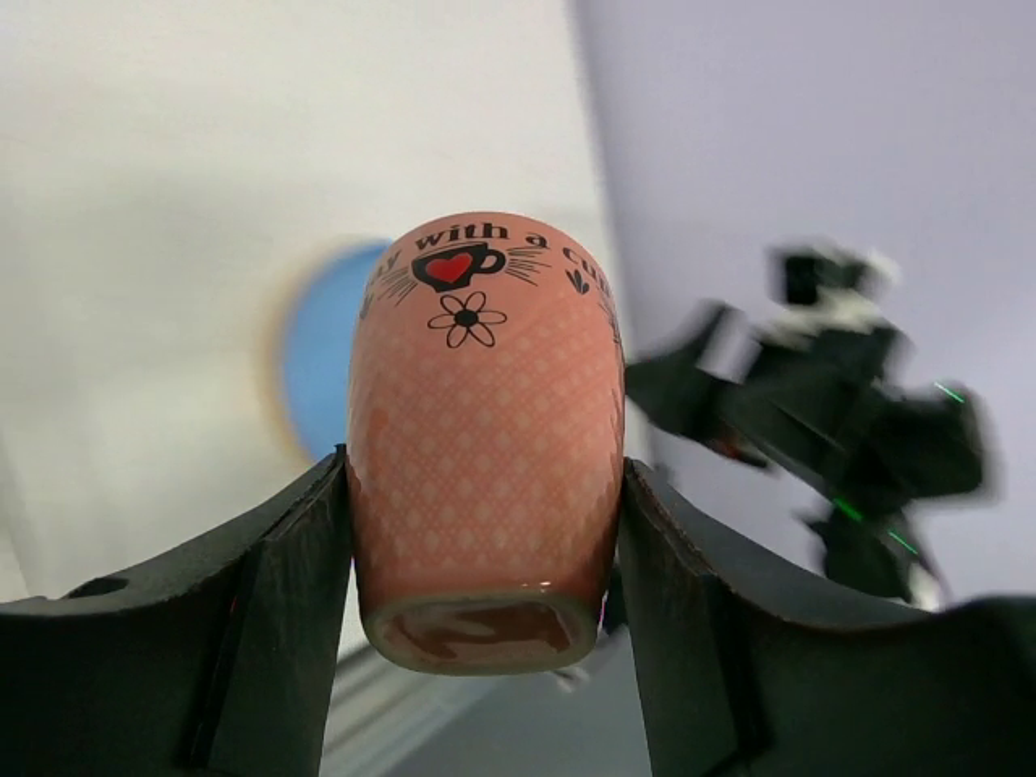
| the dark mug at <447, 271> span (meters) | 0.019 |
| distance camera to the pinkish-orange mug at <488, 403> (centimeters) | 11.9 |
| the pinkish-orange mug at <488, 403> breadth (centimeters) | 5.6 |
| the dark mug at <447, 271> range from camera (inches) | 5.4 |
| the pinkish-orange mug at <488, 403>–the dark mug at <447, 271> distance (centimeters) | 3.5 |
